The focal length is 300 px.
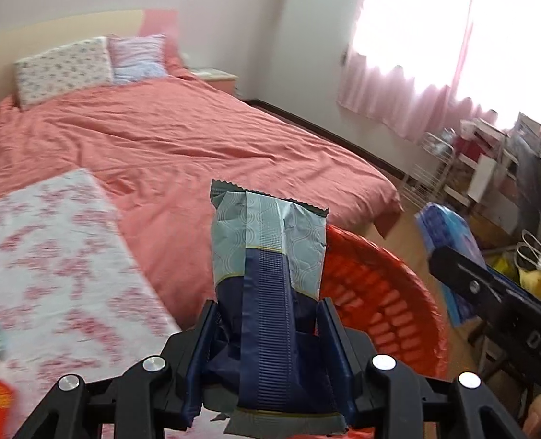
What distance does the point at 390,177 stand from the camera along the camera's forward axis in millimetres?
2355

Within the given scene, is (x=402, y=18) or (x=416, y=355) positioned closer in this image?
(x=416, y=355)

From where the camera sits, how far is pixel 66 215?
1.031ft

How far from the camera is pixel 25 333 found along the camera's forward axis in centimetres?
18.4

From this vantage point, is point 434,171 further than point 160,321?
Yes

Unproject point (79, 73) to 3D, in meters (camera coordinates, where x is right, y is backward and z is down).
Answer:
(-1.244, -1.475, -0.978)

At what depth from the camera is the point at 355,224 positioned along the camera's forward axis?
1006 mm

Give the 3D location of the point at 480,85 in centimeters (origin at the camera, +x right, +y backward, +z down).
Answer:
(154.5, -161.0, -101.6)

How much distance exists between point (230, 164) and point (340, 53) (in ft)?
6.748

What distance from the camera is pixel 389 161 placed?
7.987 feet

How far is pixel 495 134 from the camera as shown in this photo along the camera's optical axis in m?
1.407

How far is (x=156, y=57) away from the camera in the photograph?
1.894m

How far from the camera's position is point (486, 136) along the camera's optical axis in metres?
1.496

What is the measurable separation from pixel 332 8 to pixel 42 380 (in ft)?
10.036

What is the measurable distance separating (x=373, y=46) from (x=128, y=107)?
6.484 feet

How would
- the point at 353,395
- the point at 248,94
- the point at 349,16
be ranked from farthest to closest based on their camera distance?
the point at 248,94, the point at 349,16, the point at 353,395

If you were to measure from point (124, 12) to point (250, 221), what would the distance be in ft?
7.946

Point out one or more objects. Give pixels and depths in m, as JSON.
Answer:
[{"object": "orange basket", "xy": [386, 300], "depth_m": 0.390}, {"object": "floral table", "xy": [46, 257], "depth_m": 0.257}]
